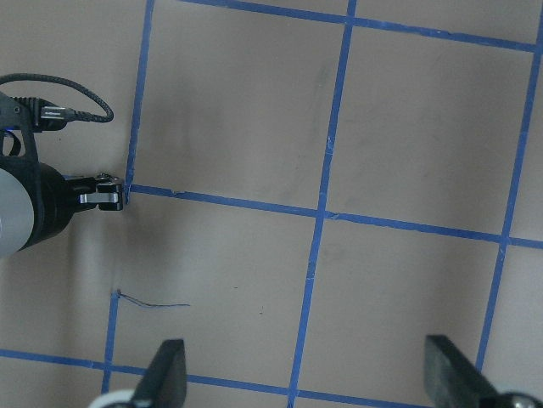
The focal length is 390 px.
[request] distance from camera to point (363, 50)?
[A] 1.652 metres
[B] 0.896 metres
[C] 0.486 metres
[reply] C
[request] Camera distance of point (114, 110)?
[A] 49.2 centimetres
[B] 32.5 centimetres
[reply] A
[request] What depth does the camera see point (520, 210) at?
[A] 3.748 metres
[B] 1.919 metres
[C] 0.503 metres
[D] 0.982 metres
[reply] C
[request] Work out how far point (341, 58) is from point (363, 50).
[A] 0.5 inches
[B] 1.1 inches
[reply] B
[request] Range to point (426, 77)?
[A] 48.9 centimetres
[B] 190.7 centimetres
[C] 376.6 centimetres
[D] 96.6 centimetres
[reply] A
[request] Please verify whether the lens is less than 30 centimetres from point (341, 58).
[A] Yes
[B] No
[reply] B
